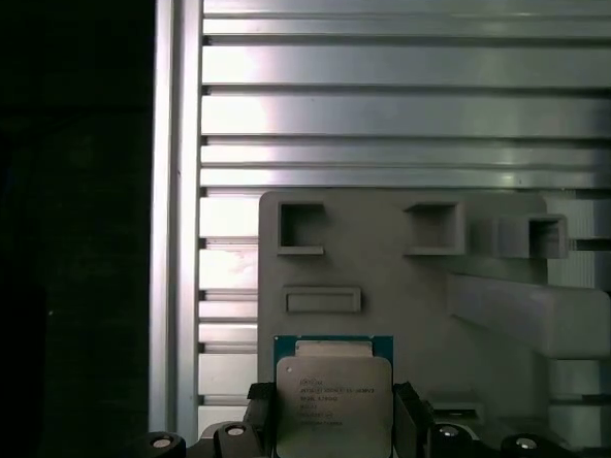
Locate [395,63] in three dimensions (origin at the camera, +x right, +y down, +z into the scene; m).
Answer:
(0.071, -0.130, 0.322)

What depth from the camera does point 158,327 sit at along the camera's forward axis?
310 millimetres

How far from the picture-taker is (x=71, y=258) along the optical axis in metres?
1.147

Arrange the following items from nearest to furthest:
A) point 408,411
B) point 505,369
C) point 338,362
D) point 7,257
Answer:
point 408,411 → point 338,362 → point 505,369 → point 7,257

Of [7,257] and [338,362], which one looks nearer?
[338,362]

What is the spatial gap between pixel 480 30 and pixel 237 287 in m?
0.277

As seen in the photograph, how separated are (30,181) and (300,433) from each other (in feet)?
4.249

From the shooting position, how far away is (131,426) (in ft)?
3.661

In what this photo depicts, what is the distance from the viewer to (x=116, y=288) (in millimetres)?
1141

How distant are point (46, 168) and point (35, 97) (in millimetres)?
209

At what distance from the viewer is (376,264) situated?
307mm

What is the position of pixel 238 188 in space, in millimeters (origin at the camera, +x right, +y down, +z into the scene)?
(-52, -32, 319)

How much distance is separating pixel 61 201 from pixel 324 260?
3.637 ft

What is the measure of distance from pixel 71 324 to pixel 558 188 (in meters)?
1.217

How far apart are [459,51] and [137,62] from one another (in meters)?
1.102

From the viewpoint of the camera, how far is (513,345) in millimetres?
303

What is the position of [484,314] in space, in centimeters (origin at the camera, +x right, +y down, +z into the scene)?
(10.8, 5.1, 24.5)

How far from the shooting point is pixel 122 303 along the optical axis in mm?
1137

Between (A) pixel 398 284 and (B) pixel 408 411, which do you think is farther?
(A) pixel 398 284

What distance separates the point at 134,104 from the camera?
46.15 inches

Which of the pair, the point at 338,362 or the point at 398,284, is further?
the point at 398,284

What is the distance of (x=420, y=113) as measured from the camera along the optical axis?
1.050 ft

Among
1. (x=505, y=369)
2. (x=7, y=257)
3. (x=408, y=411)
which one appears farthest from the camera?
(x=7, y=257)
